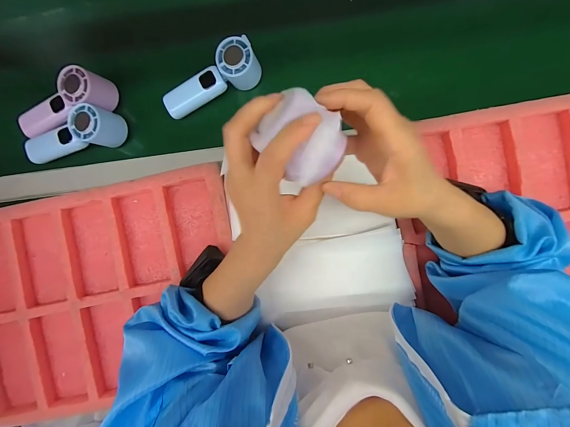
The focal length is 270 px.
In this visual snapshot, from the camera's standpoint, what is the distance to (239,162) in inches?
8.30

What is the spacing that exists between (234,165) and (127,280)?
0.313 meters

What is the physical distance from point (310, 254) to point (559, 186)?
377 millimetres

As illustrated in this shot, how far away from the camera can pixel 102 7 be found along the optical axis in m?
0.627

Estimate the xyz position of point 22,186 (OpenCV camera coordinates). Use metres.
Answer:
(-0.515, -0.053, 0.533)

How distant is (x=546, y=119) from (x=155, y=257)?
2.011 ft

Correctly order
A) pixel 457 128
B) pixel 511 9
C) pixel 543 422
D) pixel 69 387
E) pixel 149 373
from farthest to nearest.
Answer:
pixel 511 9, pixel 69 387, pixel 457 128, pixel 149 373, pixel 543 422

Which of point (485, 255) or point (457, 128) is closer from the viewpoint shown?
point (485, 255)

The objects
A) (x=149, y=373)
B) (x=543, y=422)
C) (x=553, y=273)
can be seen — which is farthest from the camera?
(x=149, y=373)

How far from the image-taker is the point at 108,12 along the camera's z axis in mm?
641

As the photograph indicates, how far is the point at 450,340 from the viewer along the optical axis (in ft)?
0.798

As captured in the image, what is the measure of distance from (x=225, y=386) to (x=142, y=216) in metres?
0.288

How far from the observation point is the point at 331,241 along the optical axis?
1.291ft

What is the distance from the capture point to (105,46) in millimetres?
695

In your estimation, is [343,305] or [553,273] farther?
[343,305]

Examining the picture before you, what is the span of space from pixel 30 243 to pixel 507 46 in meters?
1.011

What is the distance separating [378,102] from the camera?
0.193m

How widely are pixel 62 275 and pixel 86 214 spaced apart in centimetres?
9.7

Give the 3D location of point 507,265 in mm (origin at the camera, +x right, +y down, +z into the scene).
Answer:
(226, 53, 277)

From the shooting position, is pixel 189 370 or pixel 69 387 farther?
pixel 69 387

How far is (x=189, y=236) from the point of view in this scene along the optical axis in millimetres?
418

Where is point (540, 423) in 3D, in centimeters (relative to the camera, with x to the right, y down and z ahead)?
(15.2, 12.5, 16.2)

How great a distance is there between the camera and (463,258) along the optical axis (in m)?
0.306
